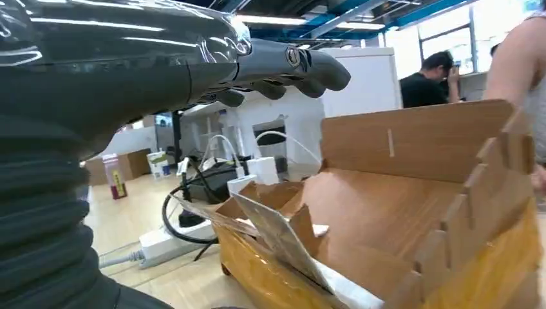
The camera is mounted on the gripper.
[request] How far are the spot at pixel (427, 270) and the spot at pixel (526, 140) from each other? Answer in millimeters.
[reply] 114 millimeters or so.
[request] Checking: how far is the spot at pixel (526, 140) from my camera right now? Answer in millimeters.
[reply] Its depth is about 166 millimeters.
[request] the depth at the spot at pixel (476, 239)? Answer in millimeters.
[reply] It's 141 millimeters away.
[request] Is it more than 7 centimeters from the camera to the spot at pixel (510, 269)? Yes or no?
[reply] Yes
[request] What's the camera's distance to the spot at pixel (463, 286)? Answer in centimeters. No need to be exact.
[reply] I'd say 14 centimeters.
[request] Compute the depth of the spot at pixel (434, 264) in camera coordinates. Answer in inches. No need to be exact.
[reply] Estimated at 5 inches.
